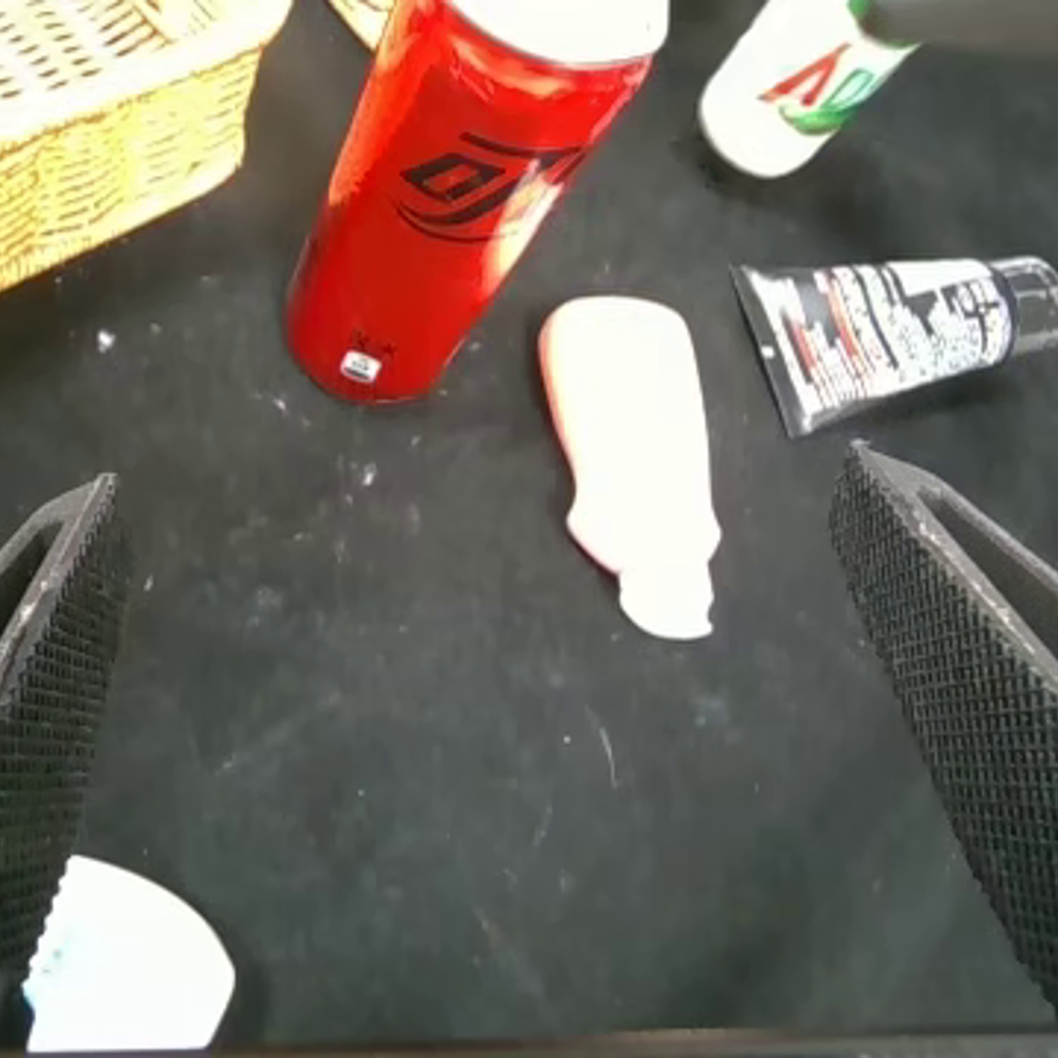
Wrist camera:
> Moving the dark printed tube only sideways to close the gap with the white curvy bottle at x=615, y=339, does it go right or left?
Left.
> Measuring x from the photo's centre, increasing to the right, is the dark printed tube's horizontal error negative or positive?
Positive.
